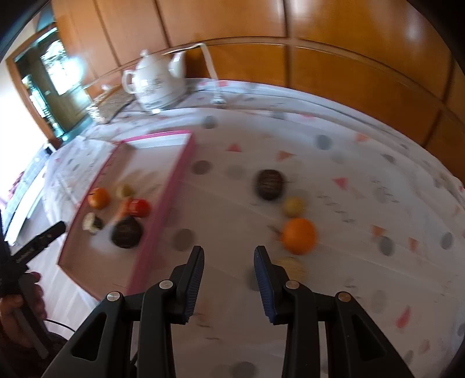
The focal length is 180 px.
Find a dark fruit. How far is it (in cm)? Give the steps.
Position in the image: (270, 181)
Endpoints: (267, 200), (271, 169)
Apparent size = sqrt((271 - 267)^2 + (200 - 169)^2) = 31 px
Actual size ≈ 4.2 cm
Distance from the camera = focal length * actual size / apparent size = 180 * 4.2 / 31 = 24.4 cm
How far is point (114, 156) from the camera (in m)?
0.319
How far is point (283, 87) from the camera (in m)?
0.350
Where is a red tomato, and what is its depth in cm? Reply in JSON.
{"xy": [139, 208], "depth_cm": 22.4}
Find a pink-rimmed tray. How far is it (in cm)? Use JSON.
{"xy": [150, 163], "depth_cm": 30.4}
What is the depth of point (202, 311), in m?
0.169
